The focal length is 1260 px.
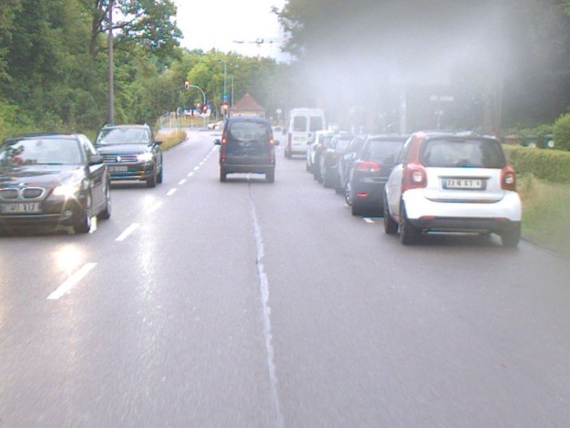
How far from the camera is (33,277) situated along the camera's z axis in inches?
518

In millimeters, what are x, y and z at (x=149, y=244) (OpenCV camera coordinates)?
(-1769, 378, 16535)

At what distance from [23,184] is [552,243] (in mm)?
7713

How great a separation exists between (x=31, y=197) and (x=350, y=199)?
9549mm

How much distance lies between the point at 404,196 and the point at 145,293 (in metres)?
6.97

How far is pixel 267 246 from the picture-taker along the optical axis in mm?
16524

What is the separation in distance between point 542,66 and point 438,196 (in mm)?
43548

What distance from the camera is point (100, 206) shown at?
2000 centimetres

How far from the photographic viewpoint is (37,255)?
15.5 meters

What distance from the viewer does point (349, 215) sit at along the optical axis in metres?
22.5

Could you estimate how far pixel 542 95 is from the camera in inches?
2355

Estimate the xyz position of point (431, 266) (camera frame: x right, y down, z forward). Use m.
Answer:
(1.65, 0.56, 14.29)

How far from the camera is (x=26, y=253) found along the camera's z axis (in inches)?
613

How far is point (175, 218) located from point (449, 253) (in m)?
6.38

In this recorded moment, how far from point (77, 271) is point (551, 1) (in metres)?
48.5

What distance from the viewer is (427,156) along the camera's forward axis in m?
17.5

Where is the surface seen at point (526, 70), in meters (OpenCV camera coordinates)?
(11.44, -6.50, 59.77)

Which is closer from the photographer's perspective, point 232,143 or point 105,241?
point 105,241

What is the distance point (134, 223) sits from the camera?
20.0 m
